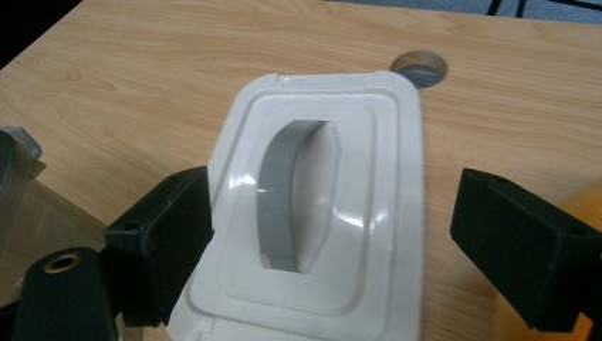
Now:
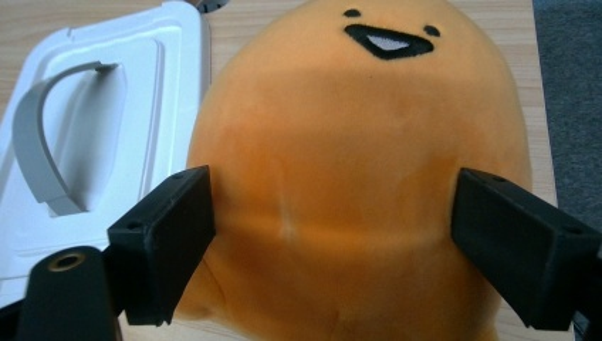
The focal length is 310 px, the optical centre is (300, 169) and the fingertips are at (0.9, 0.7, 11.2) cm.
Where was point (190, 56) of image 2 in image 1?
[410, 134]
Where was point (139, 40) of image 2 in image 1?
[349, 102]
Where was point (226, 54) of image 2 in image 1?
[441, 138]
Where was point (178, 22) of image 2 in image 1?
[394, 94]
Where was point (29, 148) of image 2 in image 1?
[274, 201]
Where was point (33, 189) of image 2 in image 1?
[262, 241]
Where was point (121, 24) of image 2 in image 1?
[331, 82]
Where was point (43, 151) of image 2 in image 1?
[287, 210]
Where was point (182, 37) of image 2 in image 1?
[398, 111]
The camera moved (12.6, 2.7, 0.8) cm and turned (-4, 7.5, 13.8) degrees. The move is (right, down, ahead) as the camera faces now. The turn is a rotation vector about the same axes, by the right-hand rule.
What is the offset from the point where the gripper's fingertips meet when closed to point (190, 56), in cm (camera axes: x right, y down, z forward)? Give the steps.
Same point in image 1: (410, 134)
Lens distortion: small
Corrected for the turn = (410, 134) rotated by (4, -7.5, -13.8) degrees = (354, 94)
Shift in x = 354 - 190 = 164 px
Pixels from centre = 354 - 300 = 54 px
Depth = (focal length * move right - pixels from centre * move ahead) / shift = (310 * 12.6 - 54 * 0.8) / 164 = (3906 - 43.2) / 164 = 3862.8 / 164 = 23.6 cm
Right of the camera = (x - centre x) * depth / focal length = (190 - 300) * 23.6 / 310 = -8.4 cm
Down from the camera = (y - centre y) * depth / focal length = (56 - 169) * 23.6 / 310 = -8.6 cm
From the fingertips = (right, down, depth) - fingertips = (-8.4, -8.6, 23.6) - (0.9, 0.7, 11.2) = (-9.3, -9.3, 12.4) cm
If I closed now, would that point be between the fingertips? no
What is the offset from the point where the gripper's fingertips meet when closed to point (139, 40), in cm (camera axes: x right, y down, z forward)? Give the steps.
Same point in image 1: (349, 102)
Lens distortion: small
Corrected for the turn = (349, 102) rotated by (4, -7.5, -13.8) degrees = (289, 75)
Shift in x = 289 - 139 = 150 px
Pixels from centre = 289 - 300 = -11 px
Depth = (focal length * move right - pixels from centre * move ahead) / shift = (310 * 12.6 - (-11) * 0.8) / 150 = (3906 - (-8.8)) / 150 = 3914.8 / 150 = 26.1 cm
Right of the camera: about -13.7 cm
Down from the camera: about -11.0 cm
From the fingertips = (right, down, depth) - fingertips = (-13.7, -11.0, 26.1) - (0.9, 0.7, 11.2) = (-14.6, -11.7, 14.9) cm
If I closed now, would that point be between the fingertips? no
